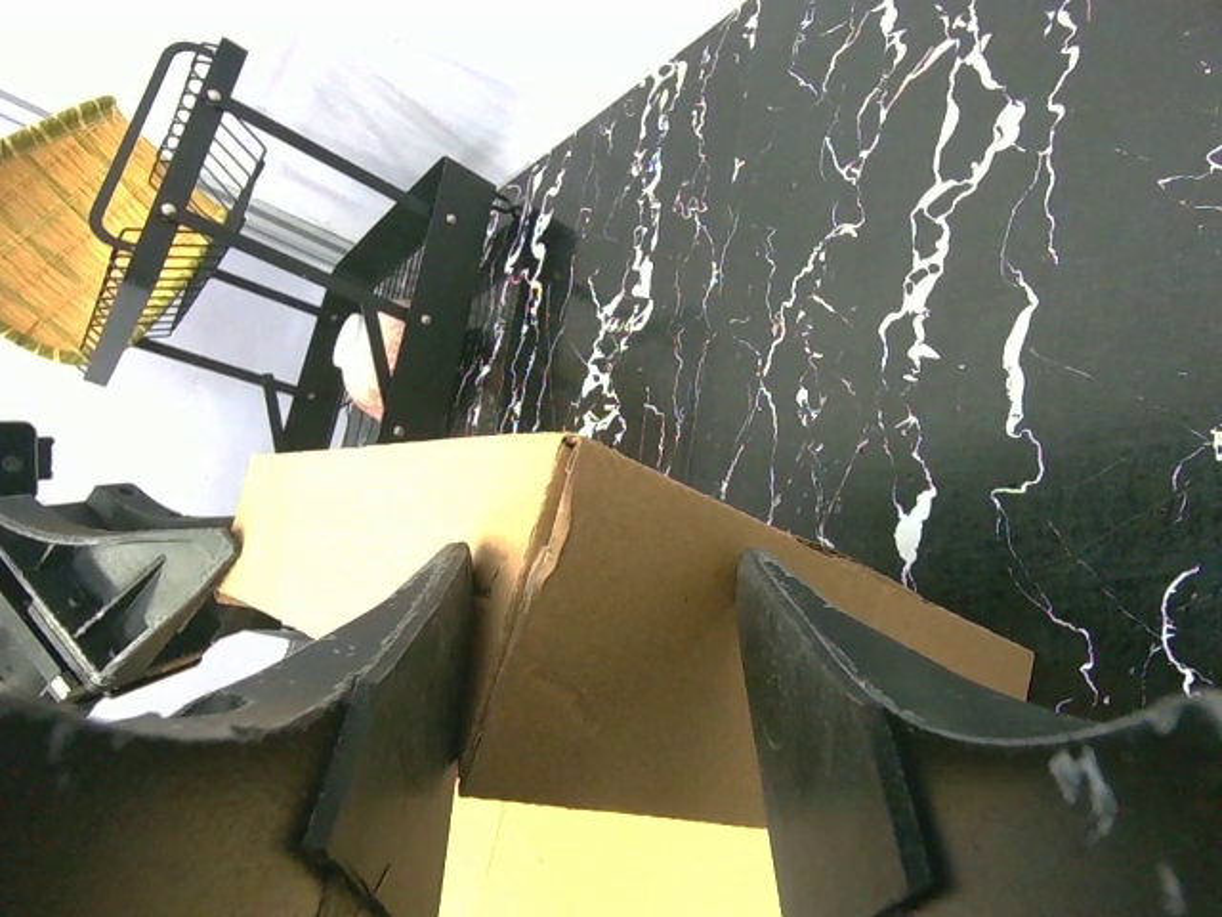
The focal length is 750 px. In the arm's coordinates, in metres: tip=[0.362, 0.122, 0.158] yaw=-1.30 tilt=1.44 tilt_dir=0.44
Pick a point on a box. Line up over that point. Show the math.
Box: at (608, 698)
Spot straight below the gripper: (609, 564)
Error right in the picture: about 0.002 m
Error up in the picture: about -0.026 m
Picture right, in the arm's axes = (cos(yaw), sin(yaw)) = (cos(-1.30), sin(-1.30)) = (0.267, -0.964)
Picture up, in the arm's axes = (-sin(yaw), cos(yaw)) = (0.964, 0.267)
Move = error right * picture right + error up * picture up = 0.002 * (0.267, -0.964) + (-0.026) * (0.964, 0.267) = (-0.025, -0.009) m
Goal = tip + move = (0.362, 0.122) + (-0.025, -0.009) = (0.337, 0.113) m
Distance to move = sqrt((-0.025)^2 + (-0.009)^2) = 0.027 m
Already lined up (within 0.02 m)? 0.027 >= 0.02, so no
